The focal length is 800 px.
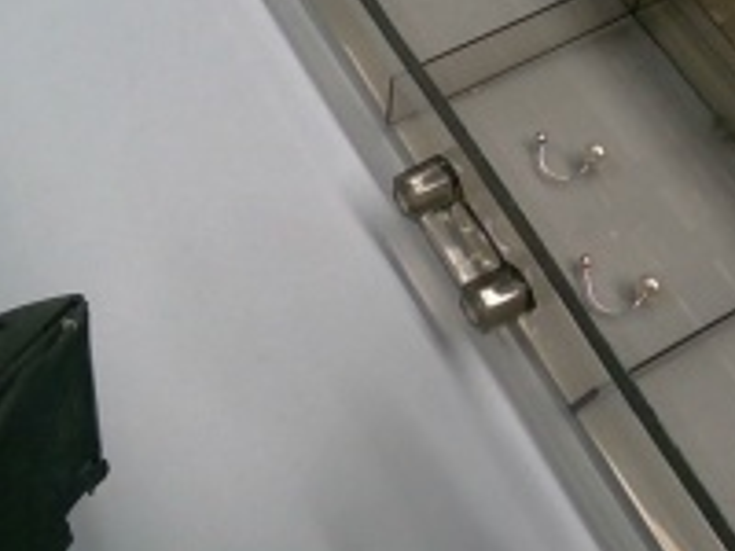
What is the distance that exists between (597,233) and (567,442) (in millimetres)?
45

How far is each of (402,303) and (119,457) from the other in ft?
0.203

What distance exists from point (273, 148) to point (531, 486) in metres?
0.087

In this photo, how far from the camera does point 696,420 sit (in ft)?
0.509

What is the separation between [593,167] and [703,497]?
7.9 centimetres

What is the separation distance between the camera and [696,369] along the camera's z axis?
0.521ft

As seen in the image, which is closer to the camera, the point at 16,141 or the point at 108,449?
the point at 108,449

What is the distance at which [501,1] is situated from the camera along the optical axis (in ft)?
0.626

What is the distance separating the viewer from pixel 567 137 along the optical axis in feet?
0.580

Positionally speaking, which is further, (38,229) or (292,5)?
(292,5)

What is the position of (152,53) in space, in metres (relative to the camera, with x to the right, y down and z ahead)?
(-0.049, -0.050, 0.181)

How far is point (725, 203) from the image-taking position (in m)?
0.173

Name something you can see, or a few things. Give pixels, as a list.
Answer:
- clear bar handle (464, 240)

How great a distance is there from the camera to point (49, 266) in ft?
0.526

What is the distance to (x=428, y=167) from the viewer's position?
15.1 cm

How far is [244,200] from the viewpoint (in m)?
0.168

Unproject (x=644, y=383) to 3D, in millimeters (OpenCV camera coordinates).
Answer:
(55, 21, 157)

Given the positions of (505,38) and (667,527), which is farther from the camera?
(505,38)
